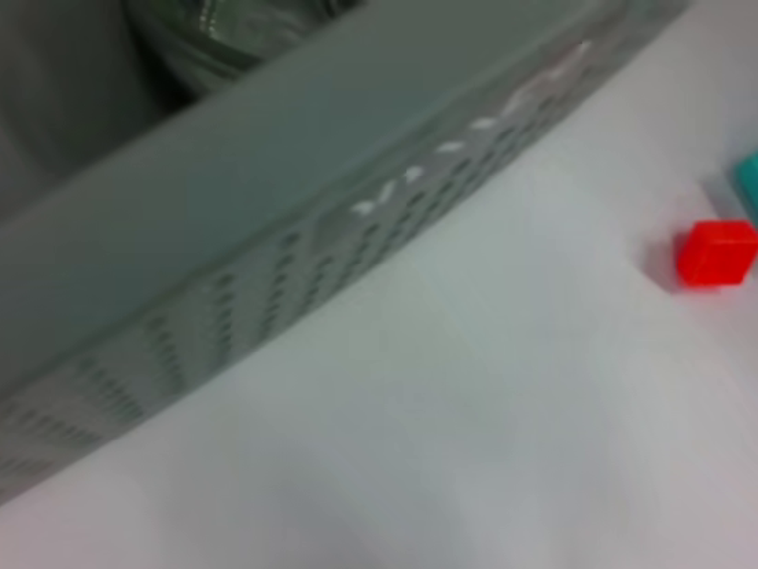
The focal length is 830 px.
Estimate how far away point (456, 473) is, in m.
0.219
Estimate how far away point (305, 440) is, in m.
0.216
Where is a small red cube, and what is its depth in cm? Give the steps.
Position in the image: (717, 257)
Endpoints: (717, 220), (717, 285)
Span in the image = 285 - 220 = 65 px
Actual span ≈ 1.8 cm
Depth = focal length · actual span / span in the image = 830 · 1.8 / 65 = 23.0 cm
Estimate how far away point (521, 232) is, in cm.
23.3
